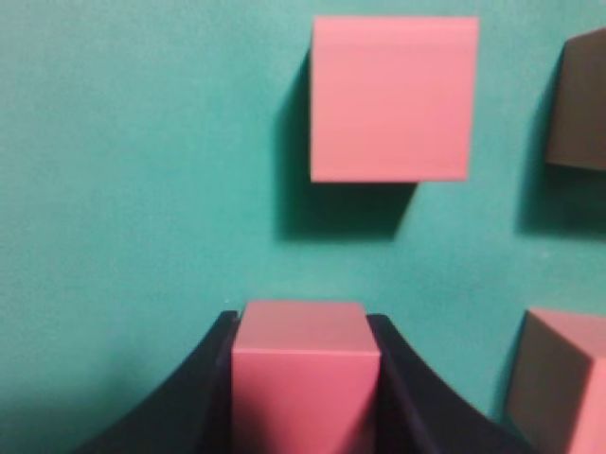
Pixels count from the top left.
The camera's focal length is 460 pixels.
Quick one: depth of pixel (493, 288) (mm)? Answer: 125 mm.
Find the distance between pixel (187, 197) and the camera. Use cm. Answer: 11.9 cm.
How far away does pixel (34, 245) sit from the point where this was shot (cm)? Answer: 12.1 cm.
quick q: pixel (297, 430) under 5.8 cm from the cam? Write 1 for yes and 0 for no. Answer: 0
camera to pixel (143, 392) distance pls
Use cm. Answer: 13.0 cm.
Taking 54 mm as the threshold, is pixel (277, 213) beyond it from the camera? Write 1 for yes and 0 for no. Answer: 1
